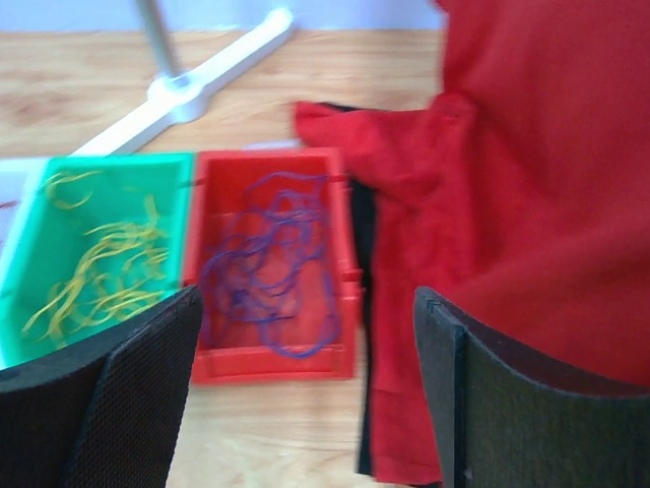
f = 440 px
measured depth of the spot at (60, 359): 8.7 centimetres
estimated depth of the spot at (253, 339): 35.7 centimetres
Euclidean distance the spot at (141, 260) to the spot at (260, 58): 30.2 centimetres
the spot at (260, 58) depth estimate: 54.3 centimetres
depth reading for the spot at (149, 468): 10.5 centimetres
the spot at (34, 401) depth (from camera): 6.3 centimetres
